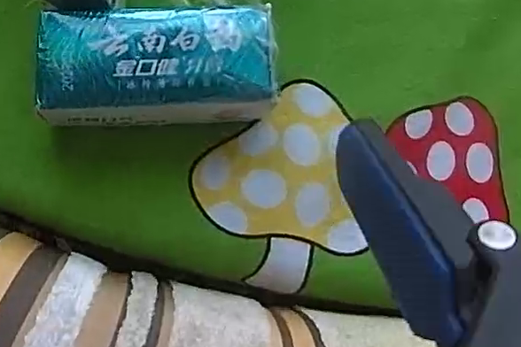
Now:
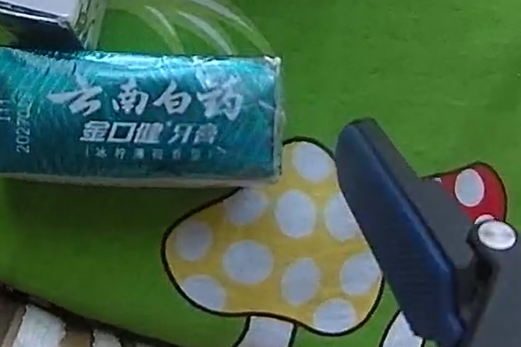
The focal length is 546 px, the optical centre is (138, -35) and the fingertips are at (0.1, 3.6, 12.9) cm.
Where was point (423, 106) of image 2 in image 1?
[407, 49]
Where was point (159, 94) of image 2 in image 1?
[174, 36]
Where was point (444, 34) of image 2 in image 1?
out of view
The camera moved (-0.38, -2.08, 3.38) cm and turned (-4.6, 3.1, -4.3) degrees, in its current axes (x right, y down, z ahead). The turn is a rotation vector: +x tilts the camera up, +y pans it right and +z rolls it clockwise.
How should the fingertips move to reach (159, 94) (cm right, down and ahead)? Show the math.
In image 1: (174, 36)
Lens distortion: small
With the camera's turn undone = (174, 36) rotated by (4.6, -3.1, 4.3) degrees = (141, -7)
Shift in y = -7 − 94 = -101 px
Pixels from centre = -7 − (-35) = 28 px
Depth = (focal length × move down − pixels from centre × move ahead) ÷ shift = (546 × (-2.08) − 28 × 3.38) ÷ (-101) = (-1135.68 − 94.64) ÷ (-101) = -1230.32 ÷ (-101) = 12.2 cm
Right of the camera = (x − centre x) × depth ÷ focal length = (159 − 138) × 12.2 ÷ 546 = 0.5 cm
Down from the camera = (y − centre y) × depth ÷ focal length = (94 − (-35)) × 12.2 ÷ 546 = 2.9 cm
Offset = (right, down, depth) − fingertips = (0.5, 2.9, 12.2) − (0.1, 3.6, 12.9) = (0.4, -0.7, -0.7) cm
If I closed now, would that point be between the fingertips? yes
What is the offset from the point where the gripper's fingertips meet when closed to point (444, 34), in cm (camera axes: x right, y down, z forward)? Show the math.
In image 1: out of view, so can't triangulate
Depth ≈ 15.4 cm
Right of the camera ≈ 9.8 cm
Down from the camera ≈ 2.2 cm
Offset = (right, down, depth) − fingertips = (9.8, 2.2, 15.4) − (0.1, 3.6, 12.9) = (9.7, -1.4, 2.5) cm
If I closed now, would that point be between the fingertips? no
